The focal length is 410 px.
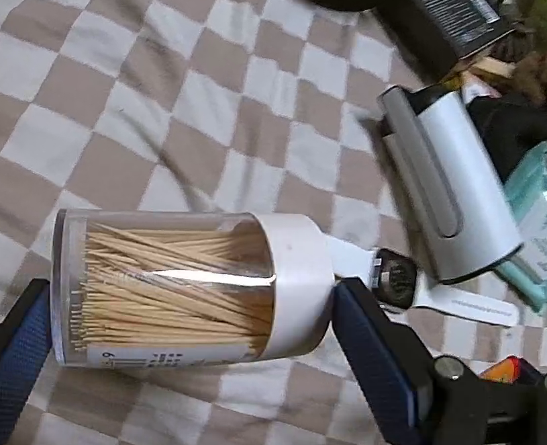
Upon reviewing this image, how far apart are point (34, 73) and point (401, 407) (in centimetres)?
23.1

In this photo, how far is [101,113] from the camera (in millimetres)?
210

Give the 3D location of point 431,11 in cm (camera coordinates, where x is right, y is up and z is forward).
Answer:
(14.0, 16.6, 29.3)

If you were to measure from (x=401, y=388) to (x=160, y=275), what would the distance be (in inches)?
2.72

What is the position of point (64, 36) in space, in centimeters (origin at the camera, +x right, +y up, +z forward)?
(-12.2, 11.0, 20.4)

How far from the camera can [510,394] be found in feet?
0.256

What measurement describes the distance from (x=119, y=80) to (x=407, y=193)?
213 mm

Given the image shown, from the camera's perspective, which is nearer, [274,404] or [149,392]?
[149,392]

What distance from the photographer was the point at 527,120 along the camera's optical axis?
0.994ft

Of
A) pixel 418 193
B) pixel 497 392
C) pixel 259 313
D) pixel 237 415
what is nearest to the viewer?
pixel 497 392

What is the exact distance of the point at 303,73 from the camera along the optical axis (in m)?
0.282

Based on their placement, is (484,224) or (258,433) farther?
(484,224)

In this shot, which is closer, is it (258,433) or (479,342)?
(258,433)

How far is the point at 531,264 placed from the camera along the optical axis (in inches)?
11.83

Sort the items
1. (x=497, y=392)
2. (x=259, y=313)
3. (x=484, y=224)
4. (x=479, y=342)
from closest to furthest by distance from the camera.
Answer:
(x=497, y=392), (x=259, y=313), (x=484, y=224), (x=479, y=342)

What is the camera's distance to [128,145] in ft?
0.704

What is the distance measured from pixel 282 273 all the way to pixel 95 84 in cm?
16.8

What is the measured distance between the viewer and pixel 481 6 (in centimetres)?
31.0

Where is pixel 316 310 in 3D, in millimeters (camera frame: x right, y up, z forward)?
(13, -26, 120)

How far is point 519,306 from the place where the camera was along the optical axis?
1.070 ft

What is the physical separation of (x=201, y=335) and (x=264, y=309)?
0.019 meters

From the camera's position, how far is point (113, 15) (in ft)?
0.724

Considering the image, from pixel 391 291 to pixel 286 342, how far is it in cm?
15.9
